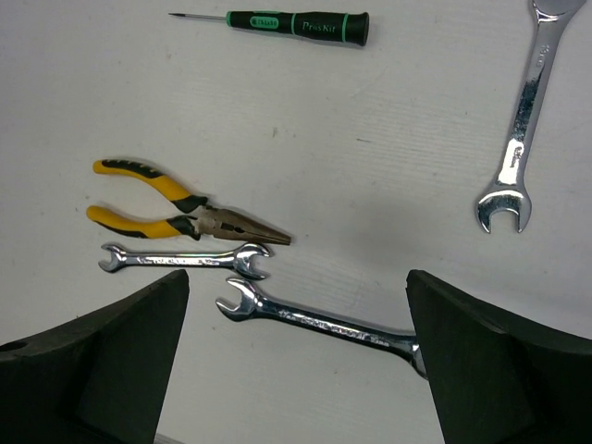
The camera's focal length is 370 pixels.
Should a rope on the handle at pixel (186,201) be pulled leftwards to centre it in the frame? No.
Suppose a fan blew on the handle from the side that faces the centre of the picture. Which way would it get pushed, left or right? Left.
